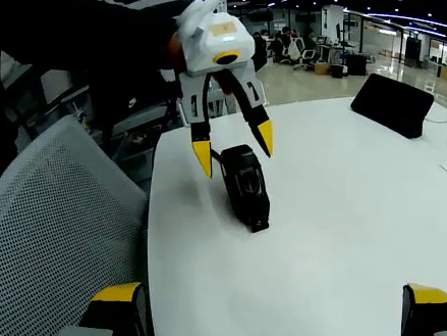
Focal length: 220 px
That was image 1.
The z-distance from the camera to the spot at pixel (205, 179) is 0.39 m.
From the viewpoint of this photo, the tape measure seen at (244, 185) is 0.25 m away.
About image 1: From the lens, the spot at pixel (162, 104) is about 1.05 m away.
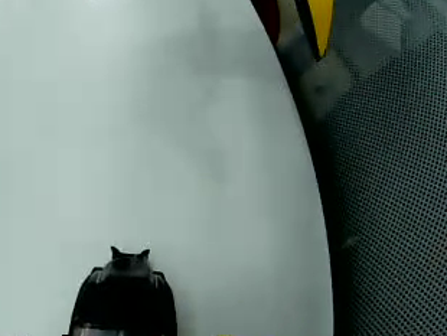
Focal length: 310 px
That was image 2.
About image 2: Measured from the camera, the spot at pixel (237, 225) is 0.23 m away.
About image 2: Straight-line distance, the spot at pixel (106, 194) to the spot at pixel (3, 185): 0.08 m.
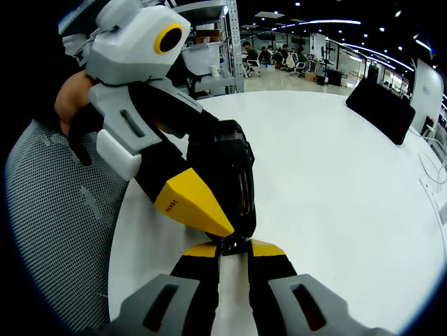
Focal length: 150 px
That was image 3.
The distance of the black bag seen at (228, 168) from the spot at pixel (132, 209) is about 0.15 m.
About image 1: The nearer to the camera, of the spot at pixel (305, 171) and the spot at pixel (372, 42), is the spot at pixel (305, 171).
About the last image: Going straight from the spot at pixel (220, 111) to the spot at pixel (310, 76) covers 4.59 m.
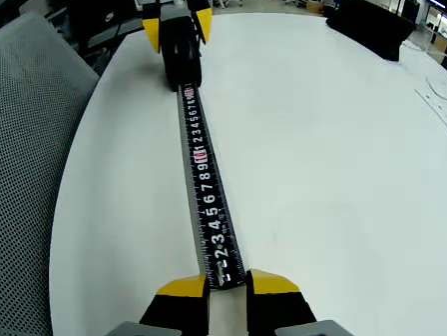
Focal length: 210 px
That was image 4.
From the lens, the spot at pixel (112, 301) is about 0.11 m away.
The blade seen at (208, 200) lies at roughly 0.15 m from the camera.
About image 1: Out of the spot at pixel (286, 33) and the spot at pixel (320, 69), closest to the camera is the spot at pixel (320, 69).
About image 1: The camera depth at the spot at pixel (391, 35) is 3.69 m.
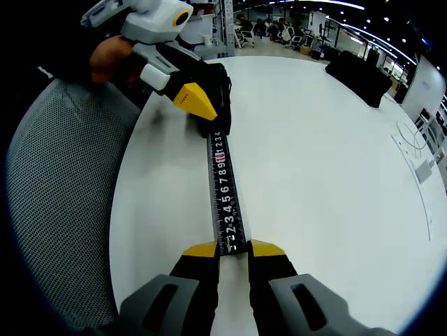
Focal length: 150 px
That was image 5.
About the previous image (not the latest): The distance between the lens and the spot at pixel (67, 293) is 0.11 m.
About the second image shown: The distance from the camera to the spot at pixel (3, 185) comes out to 0.19 m.
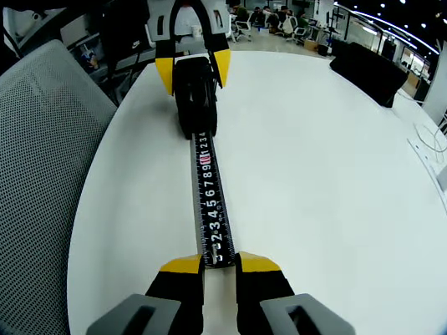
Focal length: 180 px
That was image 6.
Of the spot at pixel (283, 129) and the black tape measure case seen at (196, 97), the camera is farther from the spot at pixel (283, 129).
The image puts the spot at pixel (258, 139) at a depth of 0.21 m.
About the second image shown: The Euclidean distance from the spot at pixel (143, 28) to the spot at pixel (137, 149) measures 0.19 m.
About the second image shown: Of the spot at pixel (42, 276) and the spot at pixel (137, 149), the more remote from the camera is the spot at pixel (137, 149).
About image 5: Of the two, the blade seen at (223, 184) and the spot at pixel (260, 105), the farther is the spot at pixel (260, 105).
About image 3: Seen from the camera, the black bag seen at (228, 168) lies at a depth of 0.09 m.
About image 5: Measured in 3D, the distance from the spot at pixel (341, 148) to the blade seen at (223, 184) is 0.18 m.
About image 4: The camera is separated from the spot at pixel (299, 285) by 0.12 m.
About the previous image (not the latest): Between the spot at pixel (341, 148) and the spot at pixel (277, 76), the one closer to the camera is the spot at pixel (341, 148).
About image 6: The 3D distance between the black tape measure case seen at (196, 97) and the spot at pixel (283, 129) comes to 0.12 m.
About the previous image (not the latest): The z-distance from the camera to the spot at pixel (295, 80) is 0.29 m.
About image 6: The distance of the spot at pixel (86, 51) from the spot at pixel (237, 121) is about 1.18 m.
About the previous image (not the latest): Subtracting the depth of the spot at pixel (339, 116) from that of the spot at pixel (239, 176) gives -0.05 m.
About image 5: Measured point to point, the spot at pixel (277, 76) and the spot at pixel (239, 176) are 0.30 m apart.
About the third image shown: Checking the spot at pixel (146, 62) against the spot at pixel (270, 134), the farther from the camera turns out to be the spot at pixel (270, 134).
